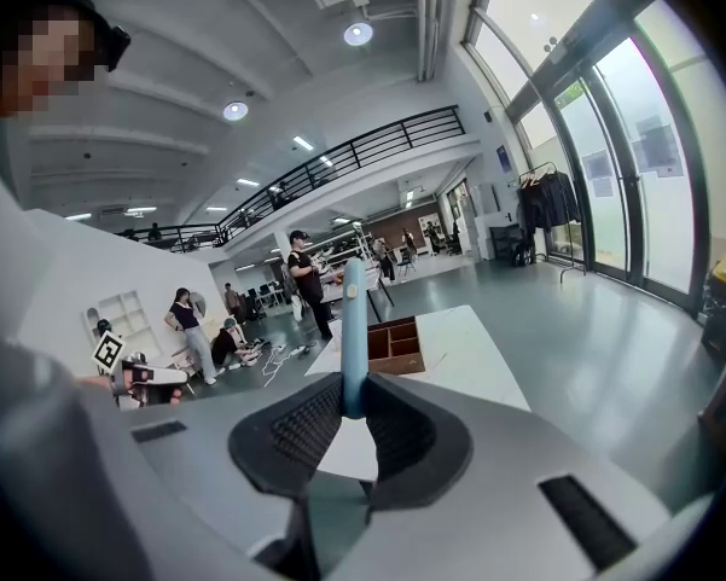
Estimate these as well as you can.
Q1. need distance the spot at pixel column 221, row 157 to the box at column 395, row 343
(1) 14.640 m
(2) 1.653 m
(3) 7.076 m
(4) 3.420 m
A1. (3) 7.076 m

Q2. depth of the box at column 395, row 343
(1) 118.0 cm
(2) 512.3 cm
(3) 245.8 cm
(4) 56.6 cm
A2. (4) 56.6 cm

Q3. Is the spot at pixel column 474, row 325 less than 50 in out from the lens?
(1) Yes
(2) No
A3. (1) Yes

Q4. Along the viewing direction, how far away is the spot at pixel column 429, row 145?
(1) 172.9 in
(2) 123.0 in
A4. (2) 123.0 in

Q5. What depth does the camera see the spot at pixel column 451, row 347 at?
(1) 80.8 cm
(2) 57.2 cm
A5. (2) 57.2 cm

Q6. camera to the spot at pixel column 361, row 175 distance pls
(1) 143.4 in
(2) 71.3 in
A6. (1) 143.4 in

